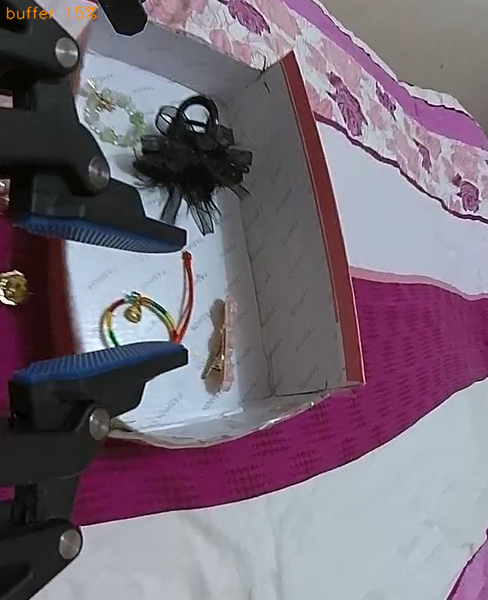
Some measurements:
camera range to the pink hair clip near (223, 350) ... 264 millimeters
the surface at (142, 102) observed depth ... 279 millimeters
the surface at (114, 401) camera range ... 90 millimeters
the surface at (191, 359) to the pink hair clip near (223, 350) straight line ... 23 millimeters
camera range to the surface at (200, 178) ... 274 millimeters
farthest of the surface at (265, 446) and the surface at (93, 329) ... the surface at (265, 446)
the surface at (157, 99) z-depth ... 291 millimeters
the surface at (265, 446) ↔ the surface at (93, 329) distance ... 141 millimeters
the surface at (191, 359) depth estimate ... 254 millimeters
